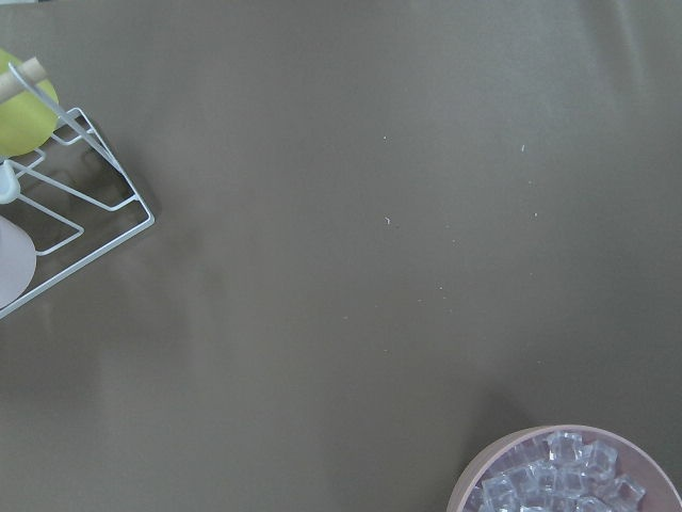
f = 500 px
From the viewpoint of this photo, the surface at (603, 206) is 52 cm away.
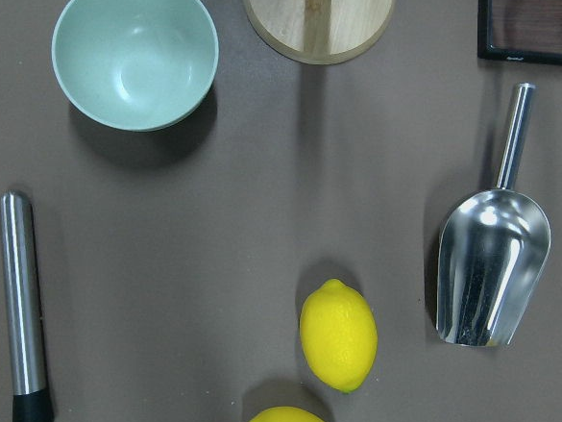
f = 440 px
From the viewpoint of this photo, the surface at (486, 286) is 40 cm away.
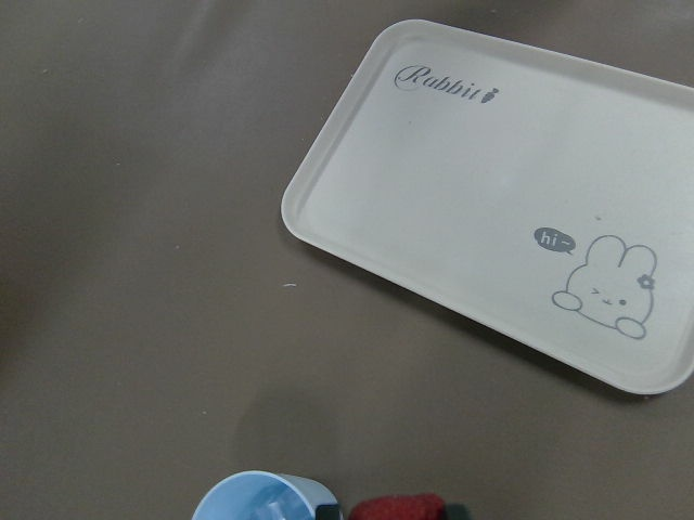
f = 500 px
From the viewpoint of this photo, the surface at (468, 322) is 35 cm away.
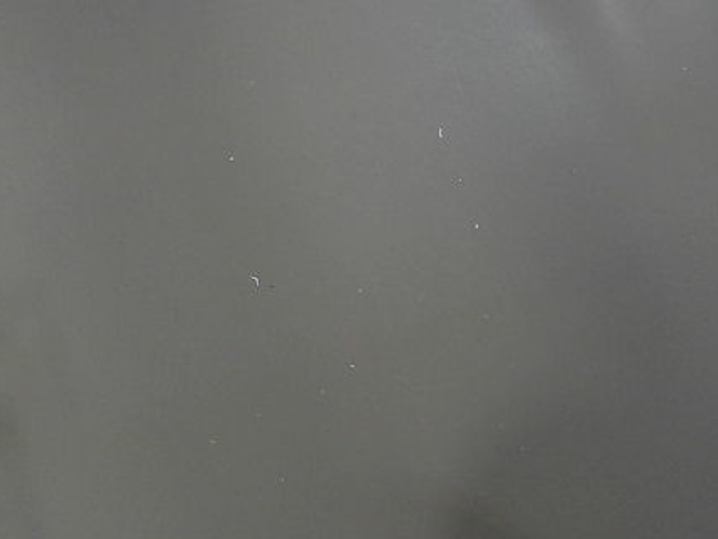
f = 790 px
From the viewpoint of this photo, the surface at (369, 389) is 51 cm away.
